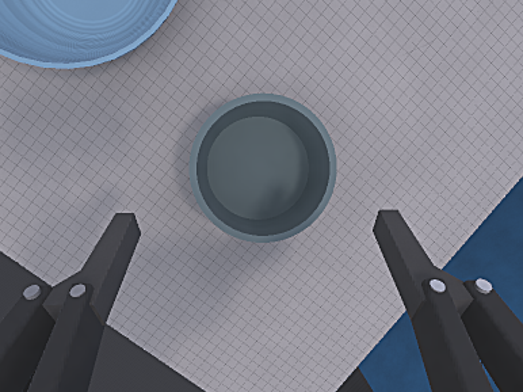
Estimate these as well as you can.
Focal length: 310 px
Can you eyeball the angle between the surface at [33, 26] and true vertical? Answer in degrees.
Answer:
48°
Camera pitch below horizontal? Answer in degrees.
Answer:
82°
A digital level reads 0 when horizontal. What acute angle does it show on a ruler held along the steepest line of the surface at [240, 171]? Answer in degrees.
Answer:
0°
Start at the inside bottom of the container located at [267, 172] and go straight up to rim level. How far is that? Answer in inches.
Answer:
1.8 in
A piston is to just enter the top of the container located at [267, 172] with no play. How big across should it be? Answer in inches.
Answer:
3.5 in
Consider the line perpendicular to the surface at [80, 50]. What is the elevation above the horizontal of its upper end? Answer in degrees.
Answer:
42°
